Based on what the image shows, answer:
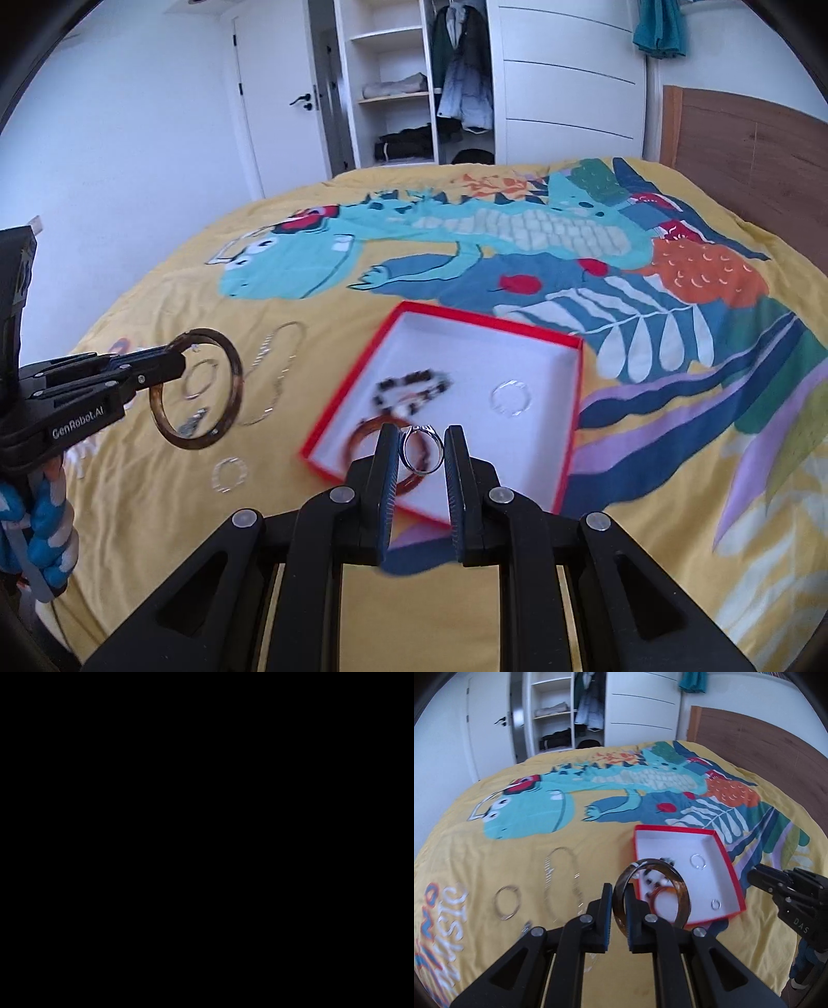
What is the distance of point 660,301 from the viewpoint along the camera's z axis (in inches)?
14.38

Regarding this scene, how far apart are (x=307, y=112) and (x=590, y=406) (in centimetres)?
197.1

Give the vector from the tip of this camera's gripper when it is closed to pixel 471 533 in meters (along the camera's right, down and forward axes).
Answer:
(0.011, 0.007, -0.062)

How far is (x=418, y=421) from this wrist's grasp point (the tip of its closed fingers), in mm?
161

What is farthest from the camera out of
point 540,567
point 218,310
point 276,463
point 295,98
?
point 295,98

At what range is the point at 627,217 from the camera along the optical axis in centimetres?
55.3

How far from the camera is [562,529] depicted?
0.215 feet

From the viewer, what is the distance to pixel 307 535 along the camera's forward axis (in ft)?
0.210

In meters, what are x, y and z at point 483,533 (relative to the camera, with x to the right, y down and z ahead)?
(0.015, 0.044, 0.068)

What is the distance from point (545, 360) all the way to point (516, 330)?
0.149 feet

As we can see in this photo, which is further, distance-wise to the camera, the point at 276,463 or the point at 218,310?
the point at 218,310

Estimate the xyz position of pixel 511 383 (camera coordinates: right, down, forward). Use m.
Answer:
(0.089, 0.030, 0.308)

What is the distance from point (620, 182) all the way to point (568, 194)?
168mm

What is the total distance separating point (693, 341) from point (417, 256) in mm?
437

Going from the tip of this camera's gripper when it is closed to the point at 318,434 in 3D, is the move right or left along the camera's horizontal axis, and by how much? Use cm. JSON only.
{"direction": "left", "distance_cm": 9.0}

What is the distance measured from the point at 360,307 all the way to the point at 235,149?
7.740 ft

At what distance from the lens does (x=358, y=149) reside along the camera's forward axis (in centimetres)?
127.6

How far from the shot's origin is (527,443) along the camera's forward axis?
0.857ft

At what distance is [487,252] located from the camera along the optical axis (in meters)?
0.505

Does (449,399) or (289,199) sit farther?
(289,199)

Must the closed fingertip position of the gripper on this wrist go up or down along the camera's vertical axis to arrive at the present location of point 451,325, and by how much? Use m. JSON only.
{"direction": "up", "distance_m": 0.066}

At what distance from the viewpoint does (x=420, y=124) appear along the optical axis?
1.447 metres

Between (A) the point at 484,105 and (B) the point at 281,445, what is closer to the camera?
(B) the point at 281,445

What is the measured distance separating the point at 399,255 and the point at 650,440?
457mm

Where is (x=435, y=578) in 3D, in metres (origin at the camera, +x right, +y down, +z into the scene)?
(0.010, 0.160, 0.186)

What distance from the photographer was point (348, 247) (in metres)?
0.581

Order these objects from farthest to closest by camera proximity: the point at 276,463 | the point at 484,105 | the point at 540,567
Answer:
1. the point at 484,105
2. the point at 276,463
3. the point at 540,567
